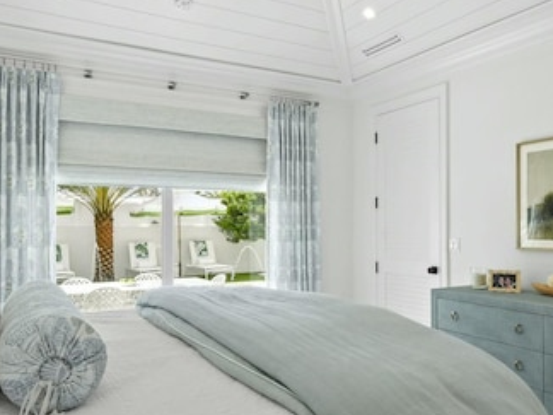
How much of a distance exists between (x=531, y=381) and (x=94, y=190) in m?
3.26

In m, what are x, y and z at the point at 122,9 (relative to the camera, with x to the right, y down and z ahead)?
(-1.03, -1.29, 3.48)

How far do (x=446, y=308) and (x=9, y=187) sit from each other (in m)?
2.99

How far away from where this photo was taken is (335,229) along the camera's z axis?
4806 millimetres

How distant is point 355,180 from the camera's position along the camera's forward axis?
4.91m

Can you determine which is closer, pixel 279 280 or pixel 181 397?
pixel 181 397

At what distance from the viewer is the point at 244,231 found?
15.3 feet

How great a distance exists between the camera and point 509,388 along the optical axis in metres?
1.28

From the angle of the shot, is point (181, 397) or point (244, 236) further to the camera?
point (244, 236)

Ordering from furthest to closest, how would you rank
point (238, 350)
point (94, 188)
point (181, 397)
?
1. point (94, 188)
2. point (238, 350)
3. point (181, 397)

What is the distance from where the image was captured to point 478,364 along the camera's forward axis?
132 centimetres

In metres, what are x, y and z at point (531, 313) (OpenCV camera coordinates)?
(1.38, 0.58, 2.82)

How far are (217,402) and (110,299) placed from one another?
10.5 ft

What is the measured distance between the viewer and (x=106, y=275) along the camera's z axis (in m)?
4.10

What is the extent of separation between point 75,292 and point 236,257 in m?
1.40

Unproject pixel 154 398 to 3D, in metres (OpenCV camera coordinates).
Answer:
(-0.28, 0.44, 1.14)

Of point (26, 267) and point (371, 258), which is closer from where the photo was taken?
point (26, 267)

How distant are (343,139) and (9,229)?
2961 mm

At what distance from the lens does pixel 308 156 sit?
15.2ft

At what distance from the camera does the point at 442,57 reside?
3910 millimetres

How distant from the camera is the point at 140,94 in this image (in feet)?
13.2

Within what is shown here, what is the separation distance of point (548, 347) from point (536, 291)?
1.87 ft

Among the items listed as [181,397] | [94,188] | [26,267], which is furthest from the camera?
[94,188]
